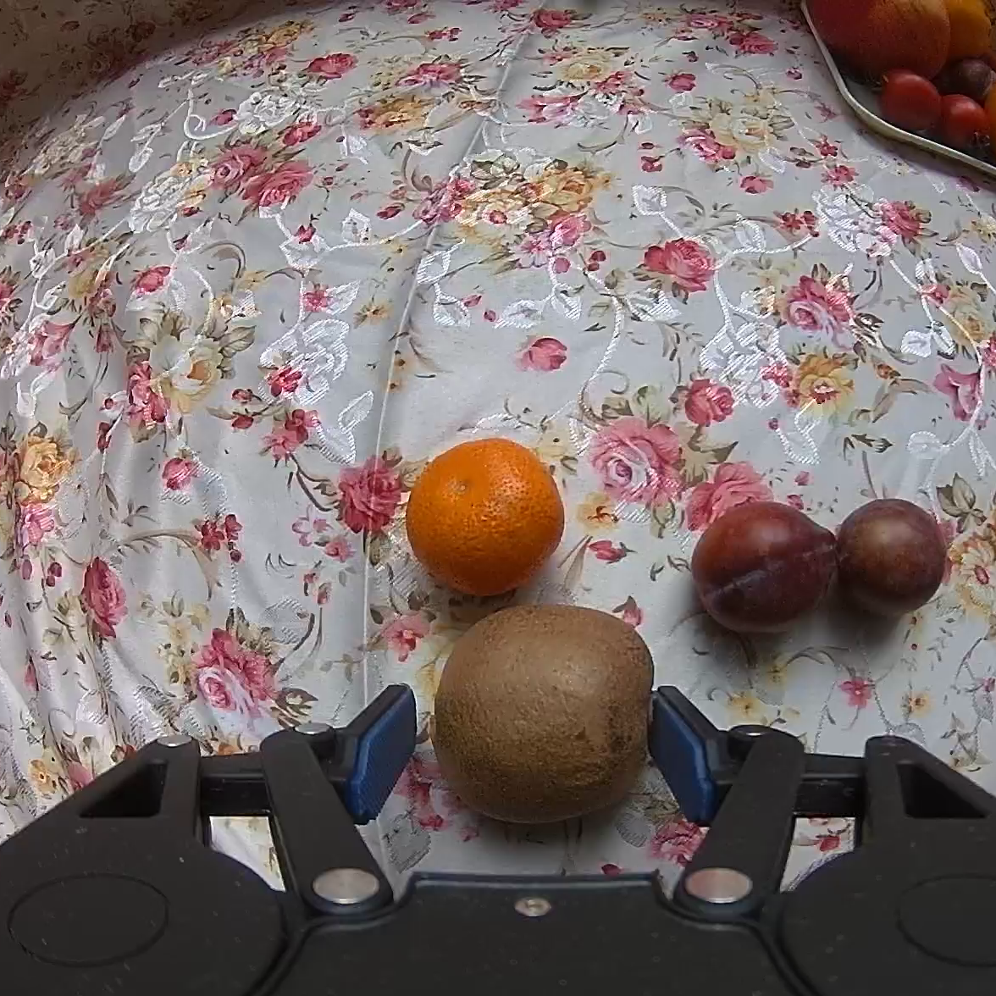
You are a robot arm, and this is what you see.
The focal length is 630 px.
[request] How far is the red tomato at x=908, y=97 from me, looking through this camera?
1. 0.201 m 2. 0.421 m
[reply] 1.
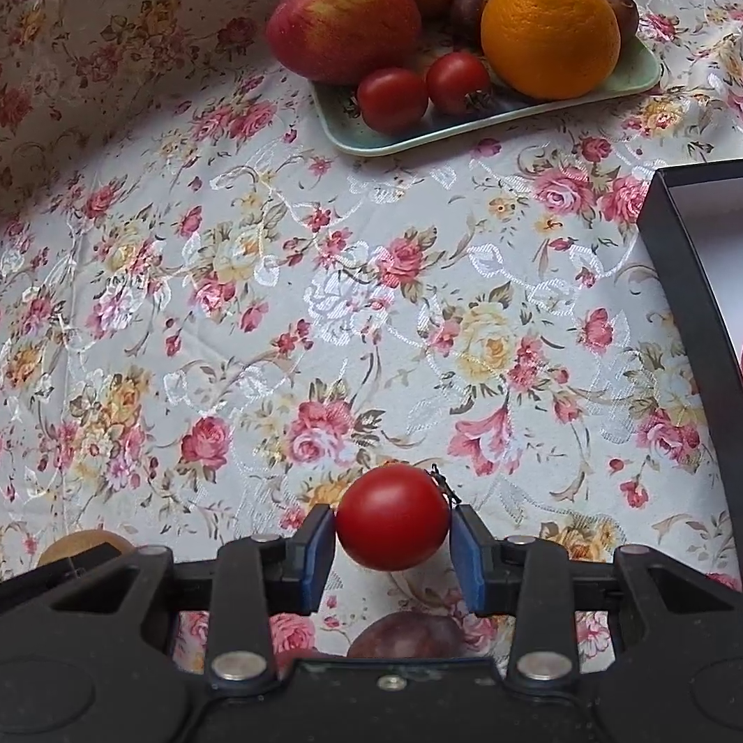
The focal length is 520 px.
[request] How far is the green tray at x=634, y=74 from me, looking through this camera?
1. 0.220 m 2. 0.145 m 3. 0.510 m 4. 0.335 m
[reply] 1.
